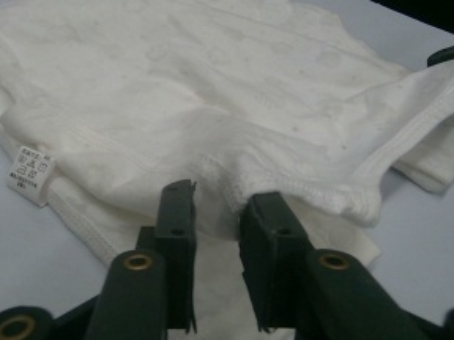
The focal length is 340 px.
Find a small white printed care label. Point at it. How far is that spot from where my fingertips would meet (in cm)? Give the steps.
Where the fingertips would meet: pixel (213, 208), depth ≈ 11.2 cm
Small white printed care label: pixel (32, 173), depth ≈ 14.2 cm
Ahead = object depth − fingertip depth = 14.2 − 11.2 = 3.0 cm
Right of the fingertips ≈ -7.3 cm
Down from the fingertips ≈ -1.3 cm
Distance = √(ahead² + right² + down²) = √(3.0² + (-7.3)² + (-1.3)²) = 8.0 cm
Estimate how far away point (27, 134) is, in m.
0.150
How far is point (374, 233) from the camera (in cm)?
16.0
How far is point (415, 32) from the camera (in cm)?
36.2
